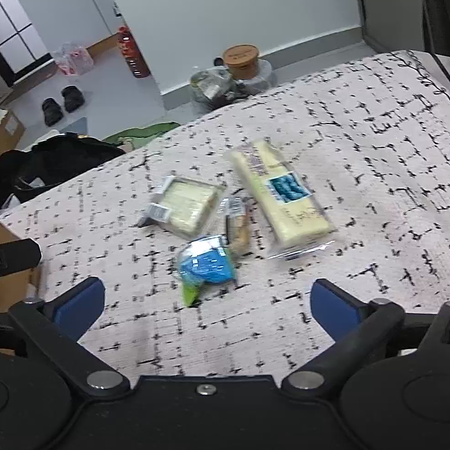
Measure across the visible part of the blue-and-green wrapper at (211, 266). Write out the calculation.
Actual size ≈ 4.4 cm
Edge pixels: (180, 278), (230, 260)
Size in the image = √((230 − 180)² + (278 − 260)²) = 53 px
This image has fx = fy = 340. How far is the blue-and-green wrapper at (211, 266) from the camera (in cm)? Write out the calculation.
Distance from the camera = focal length × actual size / size in the image = 340 × 4.4 / 53 = 28.2 cm
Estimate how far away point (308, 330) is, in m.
0.23
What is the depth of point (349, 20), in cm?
124.1
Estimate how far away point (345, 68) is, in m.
0.39
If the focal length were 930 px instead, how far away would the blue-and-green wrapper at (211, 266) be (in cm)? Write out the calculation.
Distance from the camera = focal length × actual size / size in the image = 930 × 4.4 / 53 = 77.2 cm
